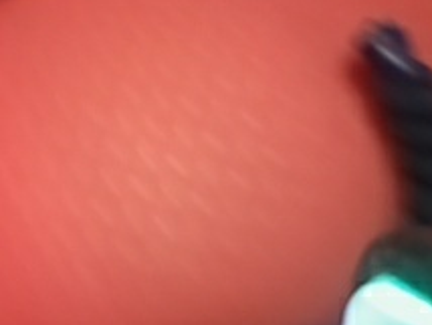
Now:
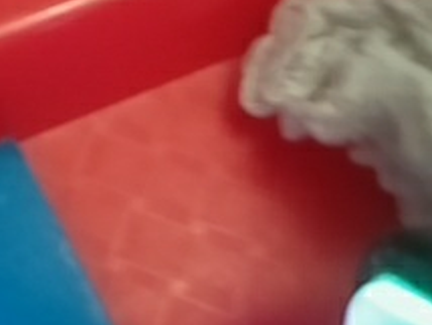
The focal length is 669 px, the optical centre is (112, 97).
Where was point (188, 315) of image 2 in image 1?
out of view
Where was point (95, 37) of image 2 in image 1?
out of view
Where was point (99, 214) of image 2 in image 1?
out of view
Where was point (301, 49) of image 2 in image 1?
out of view
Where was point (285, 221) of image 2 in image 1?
out of view
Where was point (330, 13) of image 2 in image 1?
out of view
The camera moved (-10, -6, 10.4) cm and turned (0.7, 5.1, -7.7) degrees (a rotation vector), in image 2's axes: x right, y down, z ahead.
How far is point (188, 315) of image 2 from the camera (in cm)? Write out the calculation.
Same point in image 1: out of view, so can't triangulate
Depth by eye ~ 8.2 cm
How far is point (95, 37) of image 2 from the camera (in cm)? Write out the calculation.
Same point in image 1: out of view, so can't triangulate
Depth by eye ~ 8.2 cm
